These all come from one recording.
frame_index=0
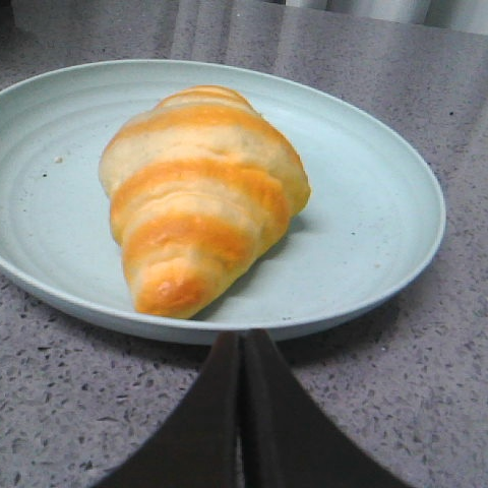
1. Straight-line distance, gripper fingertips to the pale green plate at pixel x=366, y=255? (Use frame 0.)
4.3 inches
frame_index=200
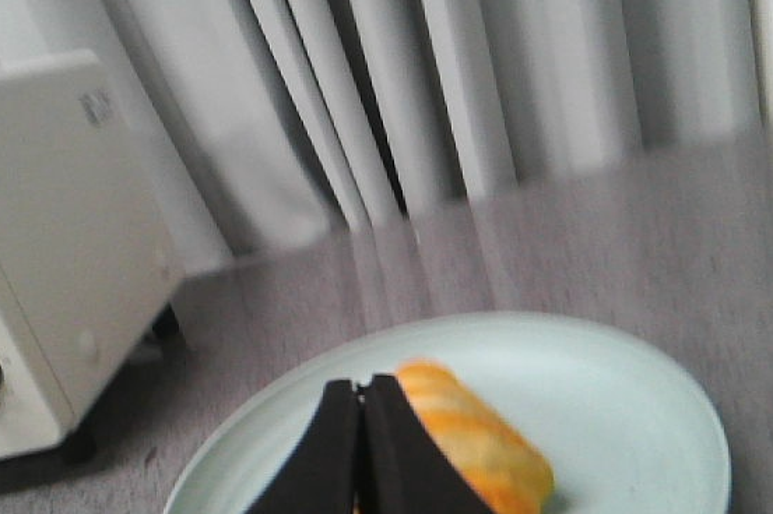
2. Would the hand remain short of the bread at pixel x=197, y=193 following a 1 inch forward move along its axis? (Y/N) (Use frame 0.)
Y
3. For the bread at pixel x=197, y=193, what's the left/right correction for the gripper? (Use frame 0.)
0.7 inches to the left
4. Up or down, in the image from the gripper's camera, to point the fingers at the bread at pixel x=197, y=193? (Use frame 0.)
up
